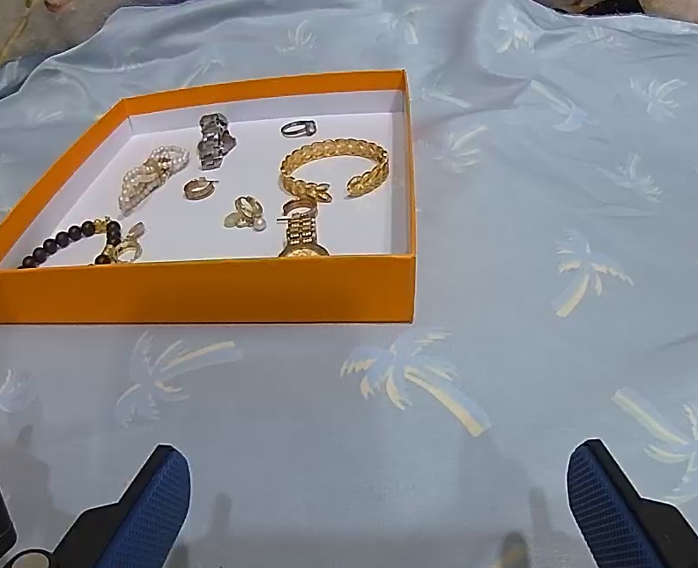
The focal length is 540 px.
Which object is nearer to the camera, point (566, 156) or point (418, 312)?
point (418, 312)

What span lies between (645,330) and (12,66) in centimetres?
67.7

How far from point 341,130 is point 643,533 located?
308 mm

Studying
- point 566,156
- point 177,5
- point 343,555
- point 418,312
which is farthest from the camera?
point 177,5

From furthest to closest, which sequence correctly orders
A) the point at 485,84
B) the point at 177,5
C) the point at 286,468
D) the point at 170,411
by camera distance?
the point at 177,5
the point at 485,84
the point at 170,411
the point at 286,468

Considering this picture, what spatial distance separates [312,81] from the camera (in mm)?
348

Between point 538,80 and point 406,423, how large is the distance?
28.7 cm

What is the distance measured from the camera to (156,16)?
455 mm

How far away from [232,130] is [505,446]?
0.281 meters

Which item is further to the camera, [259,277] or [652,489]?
[259,277]

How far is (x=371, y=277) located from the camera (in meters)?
0.193

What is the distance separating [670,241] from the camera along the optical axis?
23.4 cm

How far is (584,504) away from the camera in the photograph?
0.313 feet

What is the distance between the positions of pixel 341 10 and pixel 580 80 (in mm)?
211

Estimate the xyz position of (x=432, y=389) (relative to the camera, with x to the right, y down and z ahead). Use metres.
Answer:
(0.028, 0.035, 0.179)

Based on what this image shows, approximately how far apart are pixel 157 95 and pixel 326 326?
251 mm

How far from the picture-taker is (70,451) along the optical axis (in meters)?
0.168

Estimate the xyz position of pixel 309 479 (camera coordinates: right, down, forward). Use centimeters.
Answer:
(-1.2, 5.8, 15.6)

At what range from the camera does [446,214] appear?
0.259m

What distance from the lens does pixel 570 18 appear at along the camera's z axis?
1.477 ft

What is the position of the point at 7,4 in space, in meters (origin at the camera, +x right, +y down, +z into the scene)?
(-0.395, -0.322, 0.476)

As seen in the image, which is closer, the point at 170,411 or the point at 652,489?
the point at 652,489

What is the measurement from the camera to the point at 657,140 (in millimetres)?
311
